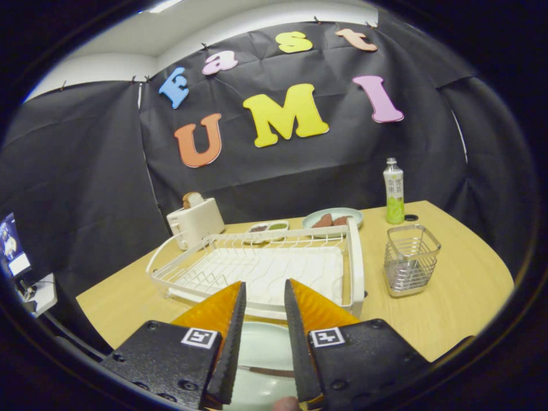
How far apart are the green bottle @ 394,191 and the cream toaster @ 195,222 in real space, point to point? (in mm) approximately 628 millimetres
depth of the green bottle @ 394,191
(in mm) approximately 438 millimetres
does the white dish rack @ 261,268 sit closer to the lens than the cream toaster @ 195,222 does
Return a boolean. true
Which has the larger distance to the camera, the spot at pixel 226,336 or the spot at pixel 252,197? the spot at pixel 252,197
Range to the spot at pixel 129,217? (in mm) approximately 789 millimetres
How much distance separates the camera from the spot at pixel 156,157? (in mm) approximately 894 millimetres
